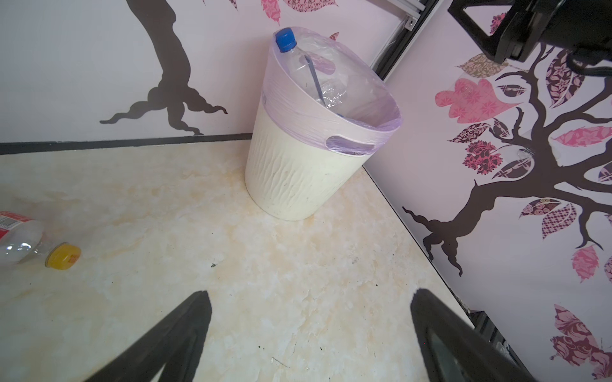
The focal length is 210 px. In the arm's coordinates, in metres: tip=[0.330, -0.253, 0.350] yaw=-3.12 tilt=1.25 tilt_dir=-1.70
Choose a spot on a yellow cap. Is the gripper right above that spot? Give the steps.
Yellow cap: pixel (64, 255)
Where the gripper would land: (215, 368)
Gap right in the picture ~ -0.230 m
Gap up in the picture ~ 0.101 m
Picture right, in the arm's axes = (cos(yaw), sin(yaw)) = (cos(-3.12), sin(-3.12)) = (-1.000, -0.022)
Picture up, in the arm's axes = (-sin(yaw), cos(yaw)) = (0.022, -1.000)
Move = gap right * picture right + gap up * picture up = -0.230 * (-1.000, -0.022) + 0.101 * (0.022, -1.000) = (0.232, -0.096) m
Target = tip + move = (0.330, -0.253) + (0.232, -0.096) = (0.562, -0.349) m
Distance to move = sqrt(0.232**2 + (-0.096)**2) = 0.251 m
Lined up (within 0.02 m)? 0.251 >= 0.02, so no
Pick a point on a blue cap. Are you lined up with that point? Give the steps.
Blue cap: pixel (285, 38)
Where the gripper would land: (215, 368)
Gap right in the picture ~ -0.035 m (measured in the arm's xy plane; from this camera angle, the point appears right of the landing spot)
Gap up in the picture ~ 0.364 m
Picture right, in the arm's axes = (cos(yaw), sin(yaw)) = (cos(-3.12), sin(-3.12)) = (-1.000, -0.022)
Picture up, in the arm's axes = (-sin(yaw), cos(yaw)) = (0.022, -1.000)
Move = gap right * picture right + gap up * picture up = -0.035 * (-1.000, -0.022) + 0.364 * (0.022, -1.000) = (0.043, -0.363) m
Target = tip + move = (0.330, -0.253) + (0.043, -0.363) = (0.373, -0.616) m
Distance to move = sqrt(0.043**2 + (-0.363)**2) = 0.366 m
Lined up (within 0.02 m)? 0.366 >= 0.02, so no
